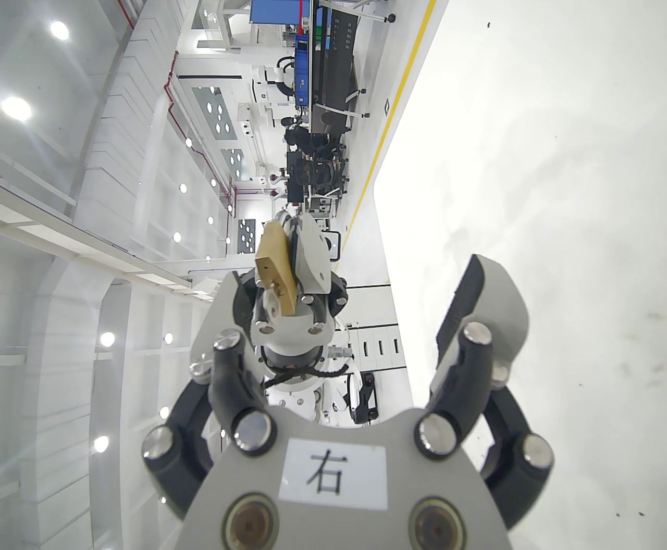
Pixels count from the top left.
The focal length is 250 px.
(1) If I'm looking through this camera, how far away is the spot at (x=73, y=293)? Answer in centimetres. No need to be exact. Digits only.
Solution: 266
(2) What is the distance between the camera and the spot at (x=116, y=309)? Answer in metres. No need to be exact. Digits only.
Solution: 3.29
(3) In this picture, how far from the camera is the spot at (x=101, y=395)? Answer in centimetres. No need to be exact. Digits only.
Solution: 291
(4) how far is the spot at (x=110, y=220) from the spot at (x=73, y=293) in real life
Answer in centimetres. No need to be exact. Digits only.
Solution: 101
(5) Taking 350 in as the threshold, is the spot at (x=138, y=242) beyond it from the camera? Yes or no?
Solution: no
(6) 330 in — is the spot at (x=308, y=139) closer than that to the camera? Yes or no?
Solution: yes
